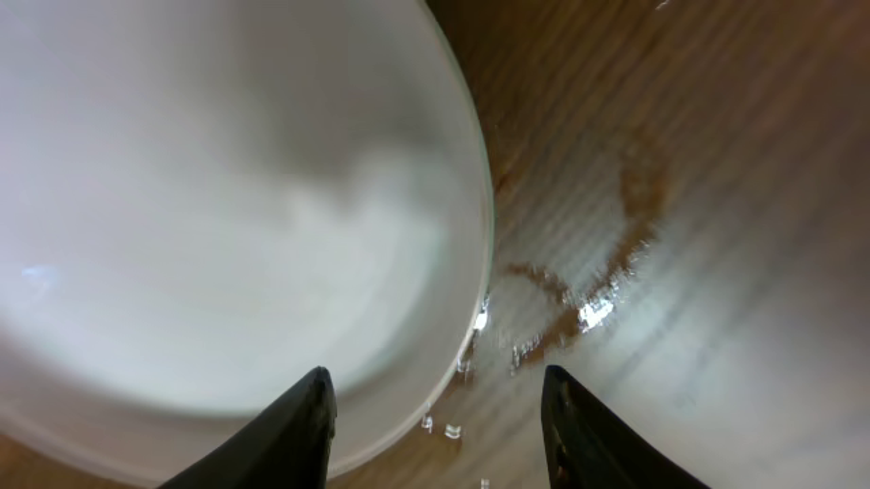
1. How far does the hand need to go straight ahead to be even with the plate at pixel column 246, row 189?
5.4 centimeters
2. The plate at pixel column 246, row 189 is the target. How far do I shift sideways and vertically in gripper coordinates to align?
left by 5.5 centimeters and up by 3.1 centimeters
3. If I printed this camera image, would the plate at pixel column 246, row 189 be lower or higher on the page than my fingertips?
higher
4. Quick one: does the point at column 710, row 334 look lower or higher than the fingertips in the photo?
higher
